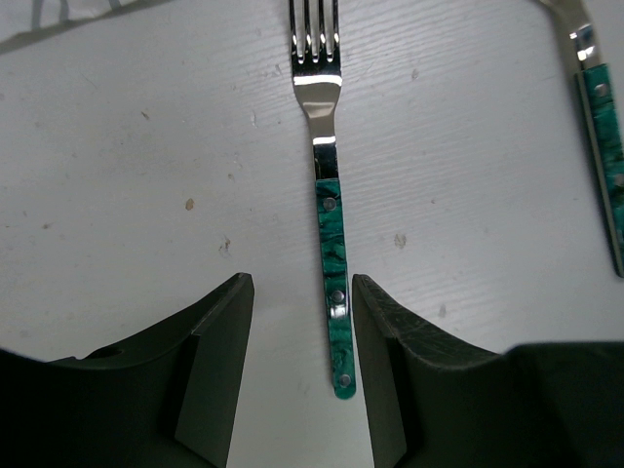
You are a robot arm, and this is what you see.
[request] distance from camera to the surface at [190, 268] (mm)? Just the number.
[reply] 192
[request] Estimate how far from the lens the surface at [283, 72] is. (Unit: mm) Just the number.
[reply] 184
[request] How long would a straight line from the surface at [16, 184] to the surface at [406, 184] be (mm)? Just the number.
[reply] 191
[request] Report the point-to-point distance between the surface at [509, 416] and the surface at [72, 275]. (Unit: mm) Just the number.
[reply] 206
